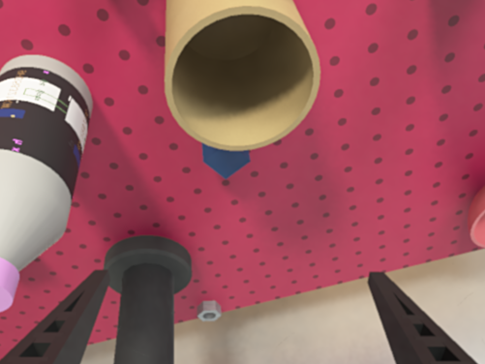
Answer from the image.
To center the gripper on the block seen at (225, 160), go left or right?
Left
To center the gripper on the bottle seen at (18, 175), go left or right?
Left
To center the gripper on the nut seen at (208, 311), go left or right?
Left
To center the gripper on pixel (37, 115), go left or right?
Left
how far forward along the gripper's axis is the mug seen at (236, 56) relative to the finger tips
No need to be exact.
7 in
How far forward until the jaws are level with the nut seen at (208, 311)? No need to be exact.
11 in
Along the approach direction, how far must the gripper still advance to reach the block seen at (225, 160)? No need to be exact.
7 in
